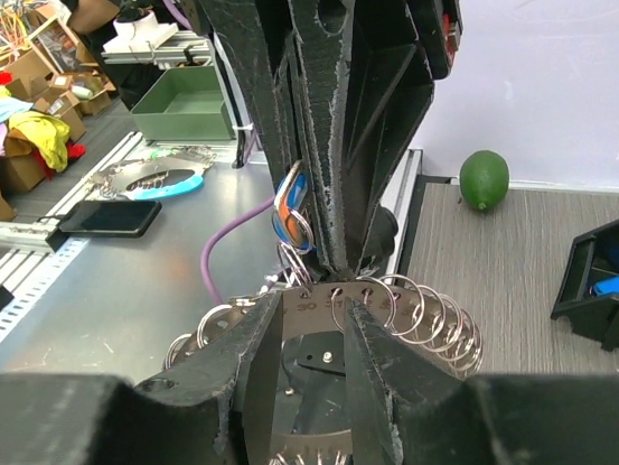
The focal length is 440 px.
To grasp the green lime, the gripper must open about 5.9 cm.
